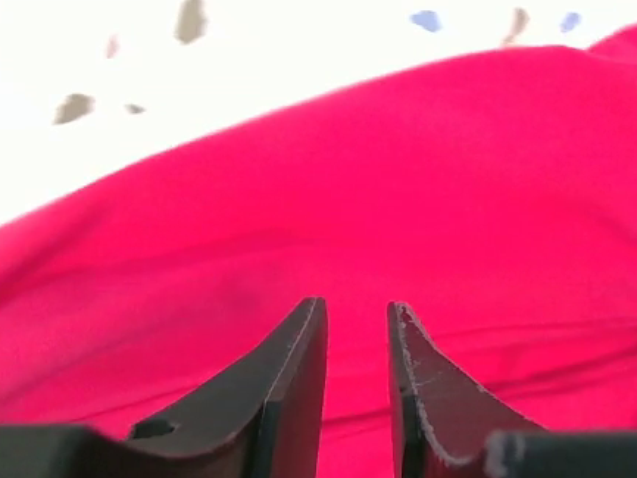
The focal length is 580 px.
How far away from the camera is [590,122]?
0.20m

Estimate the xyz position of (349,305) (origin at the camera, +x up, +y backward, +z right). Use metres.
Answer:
(-0.026, -0.224, 0.012)

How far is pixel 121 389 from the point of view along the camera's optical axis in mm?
238

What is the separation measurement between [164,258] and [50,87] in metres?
0.08

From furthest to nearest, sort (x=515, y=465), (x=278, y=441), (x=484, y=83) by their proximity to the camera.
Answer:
(x=484, y=83) > (x=278, y=441) > (x=515, y=465)

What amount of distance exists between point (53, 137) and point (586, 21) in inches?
8.49

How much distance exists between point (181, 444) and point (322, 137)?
0.17m

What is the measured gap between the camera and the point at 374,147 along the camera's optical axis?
217 mm

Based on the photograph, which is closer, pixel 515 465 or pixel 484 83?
pixel 515 465

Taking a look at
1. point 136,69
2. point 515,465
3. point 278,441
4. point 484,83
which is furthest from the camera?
point 136,69

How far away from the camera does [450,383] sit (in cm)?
9.0

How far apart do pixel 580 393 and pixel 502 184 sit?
0.09 meters

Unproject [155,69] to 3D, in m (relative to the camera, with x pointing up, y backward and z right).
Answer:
(0.066, -0.230, -0.063)

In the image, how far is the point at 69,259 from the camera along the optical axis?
23.6 cm

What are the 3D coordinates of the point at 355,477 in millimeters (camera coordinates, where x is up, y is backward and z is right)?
(-95, -232, 15)

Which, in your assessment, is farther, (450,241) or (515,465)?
(450,241)

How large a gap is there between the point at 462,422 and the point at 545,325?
0.16 meters

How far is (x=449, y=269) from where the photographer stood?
216mm

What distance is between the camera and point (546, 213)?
0.683ft

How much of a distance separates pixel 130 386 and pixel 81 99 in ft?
0.37

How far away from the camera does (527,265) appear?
211 millimetres

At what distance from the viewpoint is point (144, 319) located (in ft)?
0.78

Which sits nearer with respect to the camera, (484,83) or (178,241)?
(484,83)
